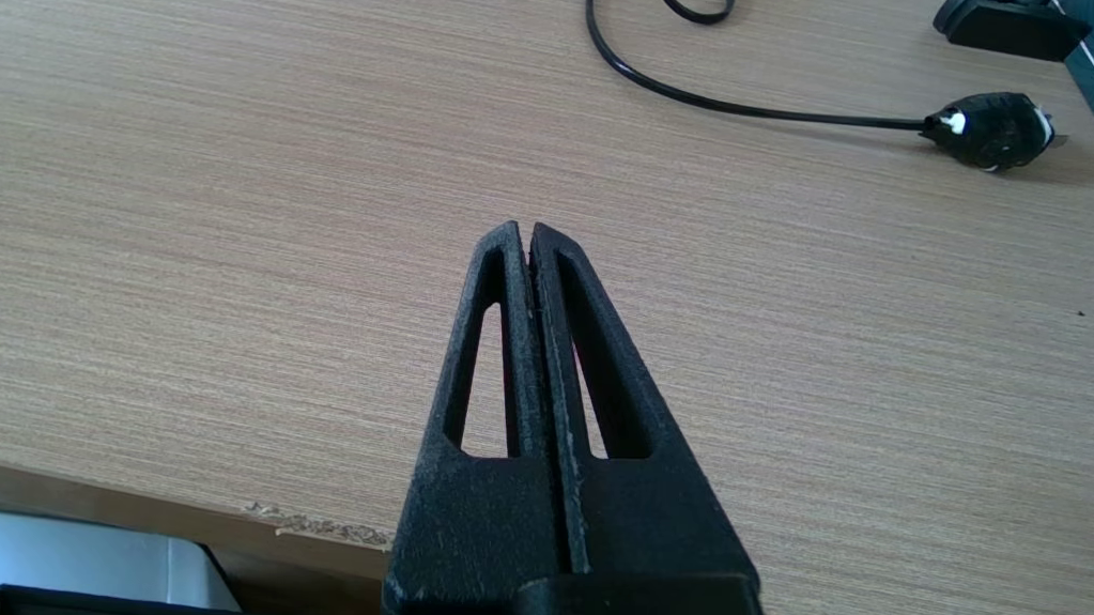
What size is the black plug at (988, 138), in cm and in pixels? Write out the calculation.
Real size ≈ 3.5 cm
Edge pixels: (977, 94), (997, 171)
Size in pixels = √((997 - 977)² + (171 - 94)²) = 80 px
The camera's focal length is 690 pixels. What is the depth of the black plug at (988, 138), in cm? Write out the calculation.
Distance from the camera = focal length × real size / size in pixels = 690 × 3.5 / 80 = 30.2 cm
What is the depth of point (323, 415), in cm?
20.1
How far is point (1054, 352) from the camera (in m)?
0.240
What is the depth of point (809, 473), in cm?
20.3
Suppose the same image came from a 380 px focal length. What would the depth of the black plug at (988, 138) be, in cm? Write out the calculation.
Distance from the camera = focal length × real size / size in pixels = 380 × 3.5 / 80 = 16.6 cm
